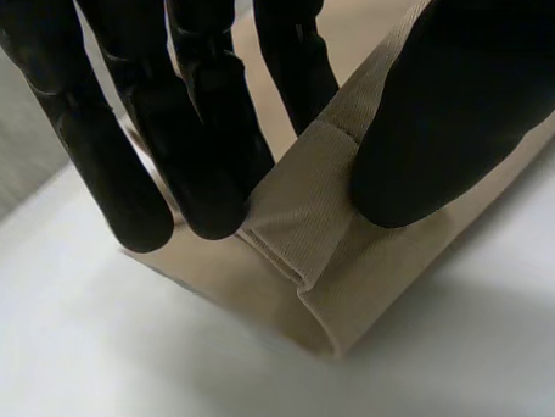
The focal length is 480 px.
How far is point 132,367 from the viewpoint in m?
0.174

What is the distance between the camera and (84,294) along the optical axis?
0.246 m

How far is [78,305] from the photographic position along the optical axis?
0.239 m

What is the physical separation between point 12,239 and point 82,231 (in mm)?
146

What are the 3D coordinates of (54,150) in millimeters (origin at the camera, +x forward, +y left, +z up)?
(582, 272, 70)

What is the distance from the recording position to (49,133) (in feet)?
1.900

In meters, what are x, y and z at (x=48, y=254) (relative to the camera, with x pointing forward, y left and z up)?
(0.335, 0.163, -0.033)

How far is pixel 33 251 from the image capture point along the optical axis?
14.08 inches

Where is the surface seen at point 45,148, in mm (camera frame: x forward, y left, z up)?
(576, 279, 72)

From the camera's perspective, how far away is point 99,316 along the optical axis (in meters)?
0.218

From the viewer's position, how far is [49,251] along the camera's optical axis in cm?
33.6

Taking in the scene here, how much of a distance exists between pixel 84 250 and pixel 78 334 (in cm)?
9.5

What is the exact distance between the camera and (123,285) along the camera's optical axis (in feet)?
0.755

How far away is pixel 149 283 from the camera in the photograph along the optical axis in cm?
21.9
